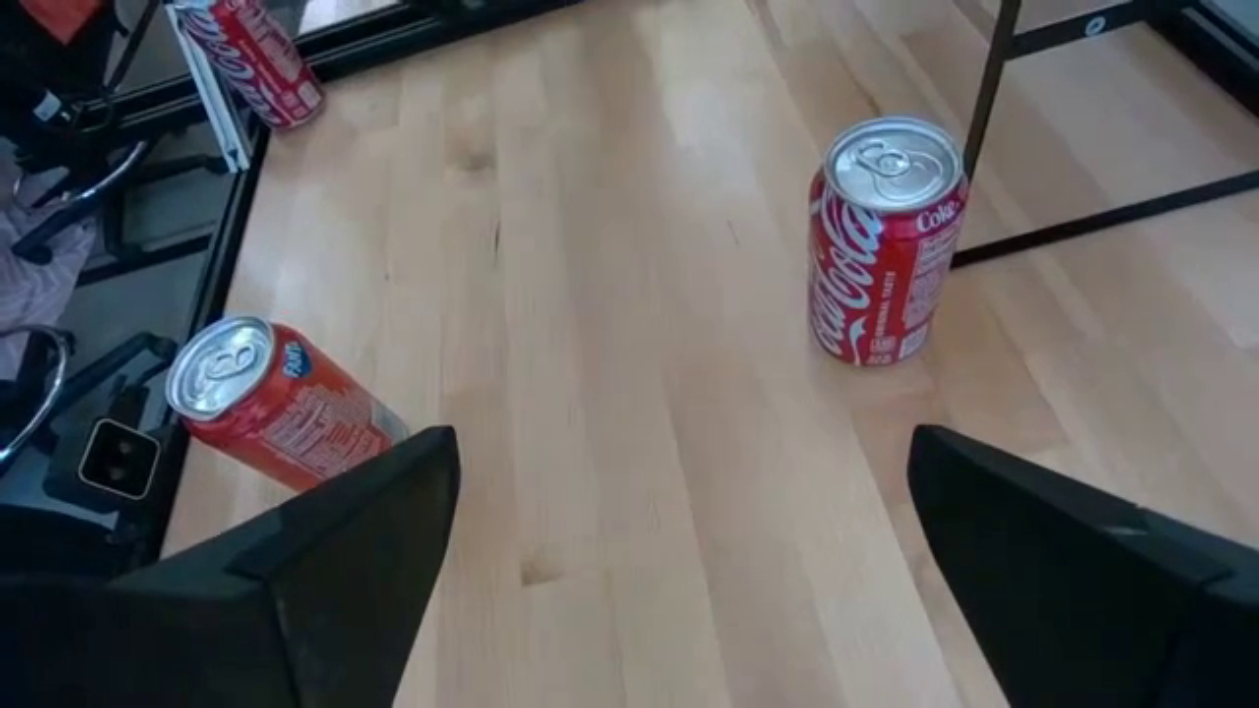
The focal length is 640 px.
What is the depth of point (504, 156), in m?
0.52
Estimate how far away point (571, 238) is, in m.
0.46
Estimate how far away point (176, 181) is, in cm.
61.5
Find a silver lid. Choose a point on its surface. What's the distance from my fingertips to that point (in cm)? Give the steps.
Where the fingertips would meet: pixel (693, 465), depth ≈ 10.9 cm
Silver lid: pixel (894, 160), depth ≈ 26.6 cm
Forward = object depth − fingertip depth = 26.6 − 10.9 = 15.7 cm
Right of the fingertips ≈ 9.9 cm
Down from the fingertips ≈ -10.0 cm
Total distance = √(forward² + right² + down²) = √(15.7² + 9.9² + (-10.0)²) = 21.1 cm
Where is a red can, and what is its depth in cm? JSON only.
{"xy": [233, 28], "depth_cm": 53.4}
